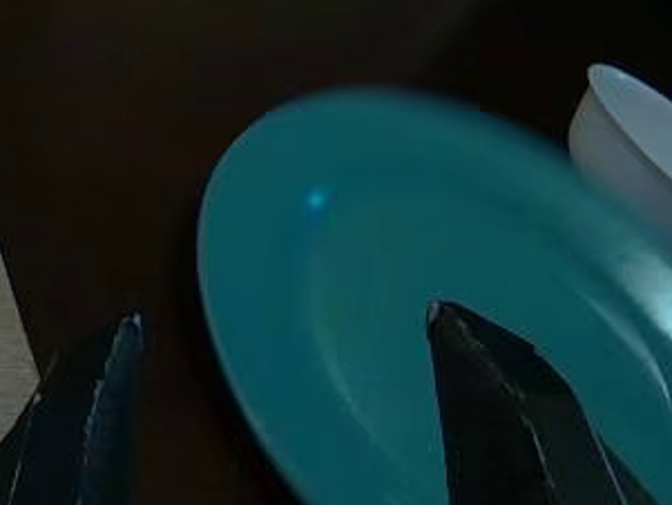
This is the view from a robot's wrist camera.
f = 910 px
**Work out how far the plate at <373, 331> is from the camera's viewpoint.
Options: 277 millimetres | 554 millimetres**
277 millimetres

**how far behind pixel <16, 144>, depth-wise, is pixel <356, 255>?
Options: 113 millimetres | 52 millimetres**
52 millimetres

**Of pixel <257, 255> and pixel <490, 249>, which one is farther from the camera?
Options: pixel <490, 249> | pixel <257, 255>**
pixel <490, 249>

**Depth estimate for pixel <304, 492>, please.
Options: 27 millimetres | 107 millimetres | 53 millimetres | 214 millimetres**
214 millimetres

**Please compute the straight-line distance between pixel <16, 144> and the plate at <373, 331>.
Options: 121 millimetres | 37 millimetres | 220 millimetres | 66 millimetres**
121 millimetres

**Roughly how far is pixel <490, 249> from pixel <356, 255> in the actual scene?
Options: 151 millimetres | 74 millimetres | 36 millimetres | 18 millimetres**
74 millimetres

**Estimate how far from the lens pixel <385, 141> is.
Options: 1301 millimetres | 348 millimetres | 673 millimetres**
348 millimetres

